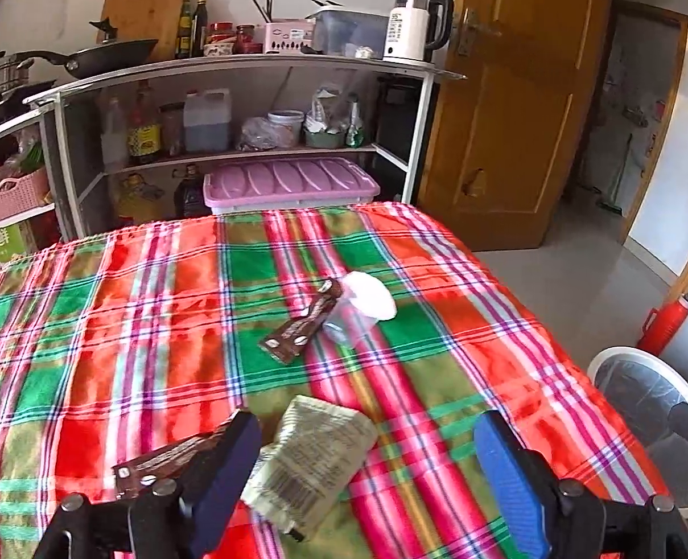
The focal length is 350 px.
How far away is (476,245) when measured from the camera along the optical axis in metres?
1.44

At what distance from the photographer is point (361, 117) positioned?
1.16 metres

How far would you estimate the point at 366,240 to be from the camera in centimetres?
37.4

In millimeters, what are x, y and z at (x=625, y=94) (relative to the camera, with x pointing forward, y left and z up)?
(2229, -2650, 1948)

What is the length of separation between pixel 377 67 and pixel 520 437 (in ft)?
3.24

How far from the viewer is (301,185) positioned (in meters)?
1.02

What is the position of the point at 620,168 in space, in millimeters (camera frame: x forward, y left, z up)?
(2677, -2815, 1273)

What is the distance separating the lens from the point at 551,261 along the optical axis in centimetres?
153.2

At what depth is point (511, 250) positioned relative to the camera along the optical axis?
5.054ft

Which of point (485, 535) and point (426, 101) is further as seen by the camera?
point (426, 101)

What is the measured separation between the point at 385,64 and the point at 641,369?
0.89 meters

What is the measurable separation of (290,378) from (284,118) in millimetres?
1073

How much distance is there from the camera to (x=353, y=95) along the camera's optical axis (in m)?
1.14

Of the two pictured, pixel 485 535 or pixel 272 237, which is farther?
pixel 272 237

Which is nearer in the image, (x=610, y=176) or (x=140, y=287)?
(x=140, y=287)

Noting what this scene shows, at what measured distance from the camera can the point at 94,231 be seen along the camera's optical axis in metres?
0.93

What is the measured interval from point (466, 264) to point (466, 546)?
0.908ft

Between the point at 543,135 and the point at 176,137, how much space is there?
1390 millimetres

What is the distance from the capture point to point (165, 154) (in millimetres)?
1024

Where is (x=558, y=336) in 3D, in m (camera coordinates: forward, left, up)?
(1.071, -0.764, -0.186)

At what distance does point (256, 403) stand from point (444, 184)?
1187 millimetres

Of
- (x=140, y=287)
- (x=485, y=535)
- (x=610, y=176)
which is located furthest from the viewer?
(x=610, y=176)

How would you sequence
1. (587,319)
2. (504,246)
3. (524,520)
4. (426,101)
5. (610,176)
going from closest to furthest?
(524,520)
(426,101)
(587,319)
(504,246)
(610,176)
